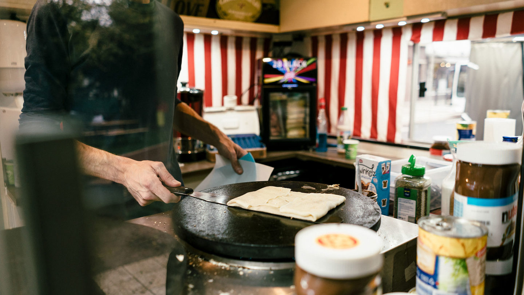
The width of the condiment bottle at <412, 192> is 0.08 m.
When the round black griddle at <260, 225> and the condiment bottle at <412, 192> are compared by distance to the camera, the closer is the round black griddle.
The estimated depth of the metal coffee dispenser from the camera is 2.03 m.
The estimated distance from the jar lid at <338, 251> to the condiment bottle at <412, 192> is 0.57 m.
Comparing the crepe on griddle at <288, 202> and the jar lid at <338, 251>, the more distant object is the crepe on griddle.
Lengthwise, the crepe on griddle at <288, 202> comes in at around 0.21 m.
